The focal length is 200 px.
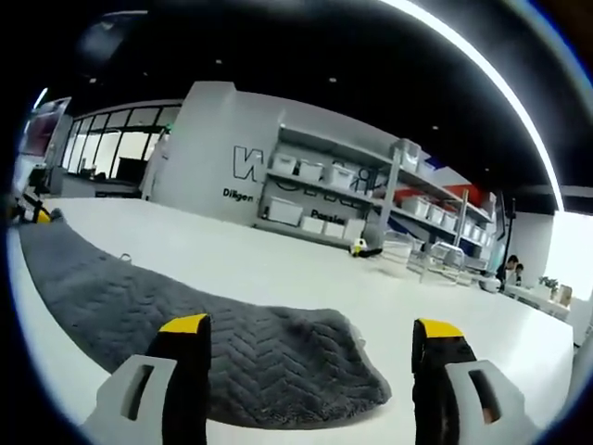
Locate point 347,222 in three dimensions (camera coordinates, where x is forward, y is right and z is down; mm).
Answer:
(2441, 499, -121)

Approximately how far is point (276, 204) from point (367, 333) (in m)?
2.122

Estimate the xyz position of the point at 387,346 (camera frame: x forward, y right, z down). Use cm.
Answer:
(21.5, 10.7, 15.4)

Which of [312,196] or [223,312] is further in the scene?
[312,196]

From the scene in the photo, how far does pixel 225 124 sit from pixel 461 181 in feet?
14.944

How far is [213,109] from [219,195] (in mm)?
1341

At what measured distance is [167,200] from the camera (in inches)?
90.36

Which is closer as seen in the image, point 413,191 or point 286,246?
point 286,246

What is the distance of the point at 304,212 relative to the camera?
2.735m

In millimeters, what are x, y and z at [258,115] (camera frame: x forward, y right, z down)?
(2465, -730, -1718)

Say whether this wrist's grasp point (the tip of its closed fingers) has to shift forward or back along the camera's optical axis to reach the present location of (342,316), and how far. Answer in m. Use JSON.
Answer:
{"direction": "forward", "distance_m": 0.078}

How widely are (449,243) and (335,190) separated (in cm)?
263.0

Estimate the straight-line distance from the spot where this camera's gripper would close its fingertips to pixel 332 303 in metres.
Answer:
0.221

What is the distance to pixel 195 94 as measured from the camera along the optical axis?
209.2cm

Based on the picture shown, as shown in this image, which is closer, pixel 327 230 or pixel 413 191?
pixel 327 230

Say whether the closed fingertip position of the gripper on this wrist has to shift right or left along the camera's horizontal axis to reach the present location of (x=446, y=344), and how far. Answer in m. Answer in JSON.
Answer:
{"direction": "right", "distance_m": 0.058}

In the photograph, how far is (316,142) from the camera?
228.9 centimetres

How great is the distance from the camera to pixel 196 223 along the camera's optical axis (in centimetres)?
71.1

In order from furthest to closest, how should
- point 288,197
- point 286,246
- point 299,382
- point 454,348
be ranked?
1. point 288,197
2. point 286,246
3. point 299,382
4. point 454,348

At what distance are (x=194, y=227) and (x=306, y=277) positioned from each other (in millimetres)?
470

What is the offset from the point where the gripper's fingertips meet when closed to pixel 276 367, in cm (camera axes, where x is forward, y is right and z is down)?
(1.0, -3.9, 6.1)

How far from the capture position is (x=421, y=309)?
1.236 feet

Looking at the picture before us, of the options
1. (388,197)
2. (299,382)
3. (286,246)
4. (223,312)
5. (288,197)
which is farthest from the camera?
(288,197)

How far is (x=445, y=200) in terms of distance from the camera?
2.834m

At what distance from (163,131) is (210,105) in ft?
2.655

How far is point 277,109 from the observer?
2497 millimetres

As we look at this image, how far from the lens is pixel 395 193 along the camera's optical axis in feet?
9.427
